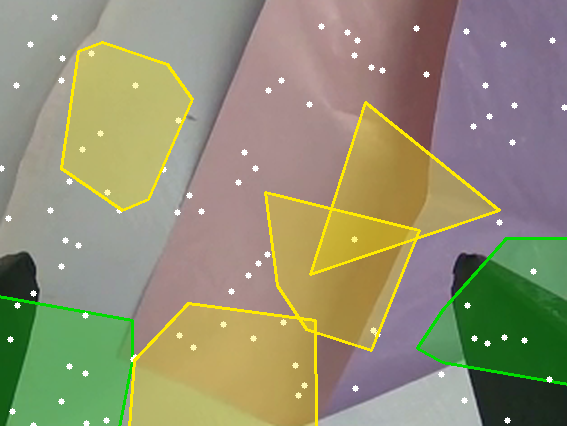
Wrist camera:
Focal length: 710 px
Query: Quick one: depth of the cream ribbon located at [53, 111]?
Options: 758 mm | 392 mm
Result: 392 mm
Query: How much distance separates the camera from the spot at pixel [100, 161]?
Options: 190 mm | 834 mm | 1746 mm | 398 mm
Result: 398 mm
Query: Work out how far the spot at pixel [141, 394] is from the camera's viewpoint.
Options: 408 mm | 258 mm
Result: 408 mm
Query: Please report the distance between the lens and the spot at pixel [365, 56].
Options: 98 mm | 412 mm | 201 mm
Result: 412 mm
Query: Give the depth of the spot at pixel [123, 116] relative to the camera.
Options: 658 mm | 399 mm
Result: 399 mm
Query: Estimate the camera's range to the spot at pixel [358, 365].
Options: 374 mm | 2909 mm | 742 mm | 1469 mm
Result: 374 mm
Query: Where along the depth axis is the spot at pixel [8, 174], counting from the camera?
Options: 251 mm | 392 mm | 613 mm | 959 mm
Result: 392 mm
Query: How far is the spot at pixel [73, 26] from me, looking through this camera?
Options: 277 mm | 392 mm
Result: 392 mm
